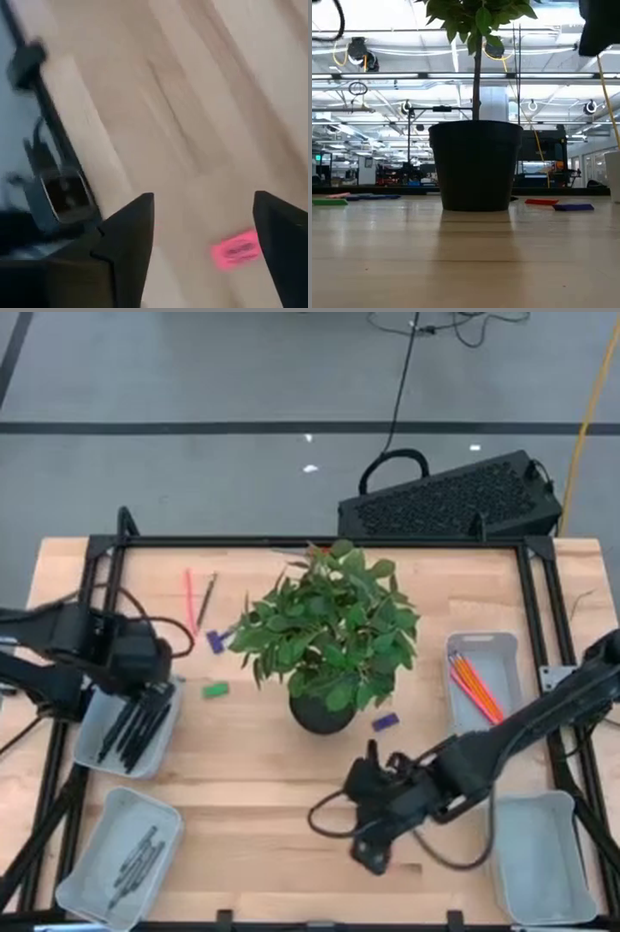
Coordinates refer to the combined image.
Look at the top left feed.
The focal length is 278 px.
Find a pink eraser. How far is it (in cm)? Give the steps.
Location: (236, 250)
Edges: (231, 237), (242, 263)
Apparent size = √((242 − 231)² + (263 − 237)²) = 28 px
Actual size ≈ 2.2 cm
Depth = focal length × actual size / apparent size = 278 × 2.2 / 28 = 21.8 cm
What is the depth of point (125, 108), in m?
0.256
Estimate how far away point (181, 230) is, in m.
0.238
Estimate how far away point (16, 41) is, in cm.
30.7
